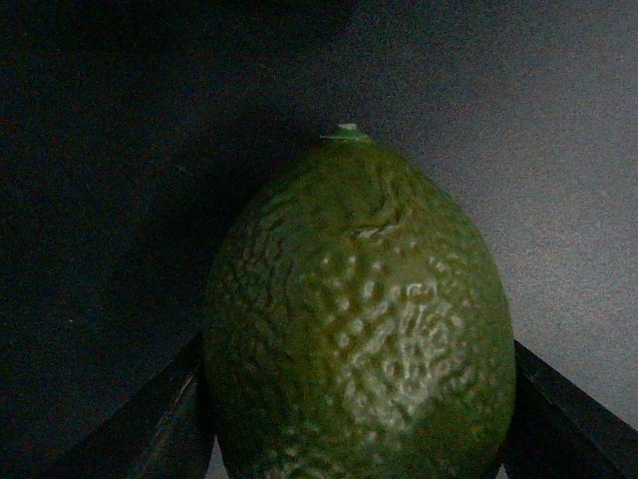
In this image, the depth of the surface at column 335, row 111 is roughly 11 cm.
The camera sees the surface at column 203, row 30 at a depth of 11 cm.
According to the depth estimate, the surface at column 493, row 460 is 7 cm from the camera.
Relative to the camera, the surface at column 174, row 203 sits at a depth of 12 cm.
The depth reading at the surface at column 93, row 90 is 11 cm.
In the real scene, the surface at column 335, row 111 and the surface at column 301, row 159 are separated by 4 cm, point to point.
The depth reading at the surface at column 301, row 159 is 7 cm.
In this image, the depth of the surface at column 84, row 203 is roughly 12 cm.
